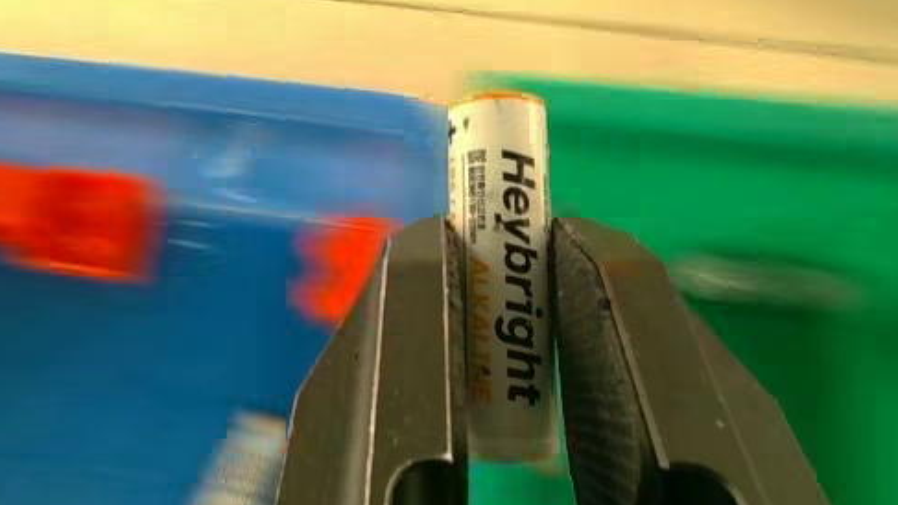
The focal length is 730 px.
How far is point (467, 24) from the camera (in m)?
0.26
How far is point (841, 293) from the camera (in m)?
0.21
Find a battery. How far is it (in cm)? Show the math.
Pixel: (502, 271)
Endpoints: (495, 92), (510, 461)
Apparent size = sqrt((510 - 495)^2 + (461 - 92)^2) = 369 px
Real size ≈ 4.6 cm
Distance = focal length * real size / apparent size = 730 * 4.6 / 369 = 9.1 cm
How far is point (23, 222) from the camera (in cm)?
22.0
